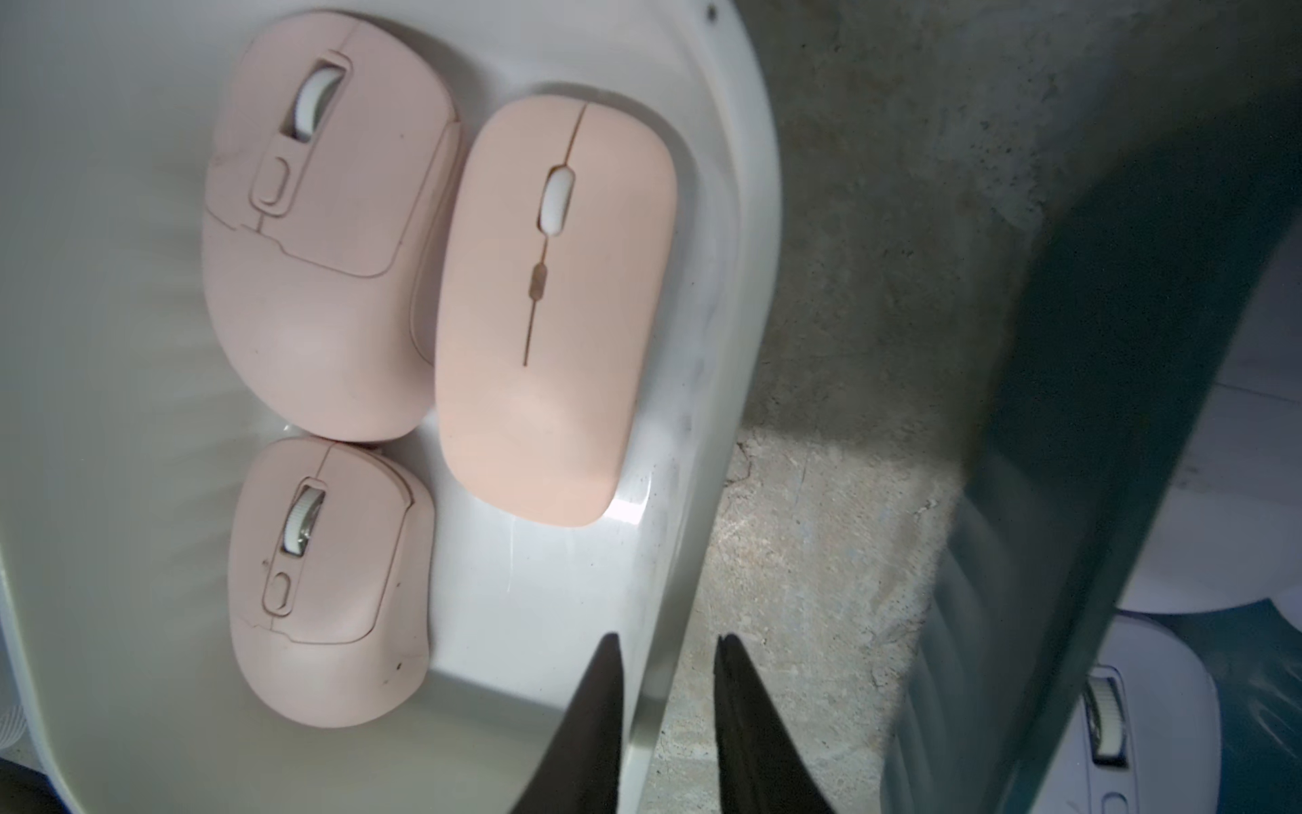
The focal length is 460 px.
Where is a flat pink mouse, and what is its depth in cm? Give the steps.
Pixel: (556, 317)
Edge pixels: (442, 285), (650, 331)
Size in the image = sqrt((650 - 442)**2 + (331 - 285)**2) = 213 px
Physical size ~ 5.4 cm
Distance = focal length * physical size / size in the image = 460 * 5.4 / 213 = 11.7 cm
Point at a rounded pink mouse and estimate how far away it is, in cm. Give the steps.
Pixel: (325, 233)
Edge pixels: (205, 211), (445, 238)
Size in the image = sqrt((445 - 205)**2 + (238 - 211)**2) = 242 px
Physical size ~ 5.8 cm
Distance = focal length * physical size / size in the image = 460 * 5.8 / 242 = 11.0 cm
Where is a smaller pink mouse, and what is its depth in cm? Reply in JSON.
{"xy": [328, 584], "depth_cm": 14.3}
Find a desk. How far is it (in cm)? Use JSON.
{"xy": [844, 353], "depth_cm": 13.3}
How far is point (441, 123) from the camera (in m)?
0.114
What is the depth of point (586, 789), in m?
0.063
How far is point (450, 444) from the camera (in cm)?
12.4
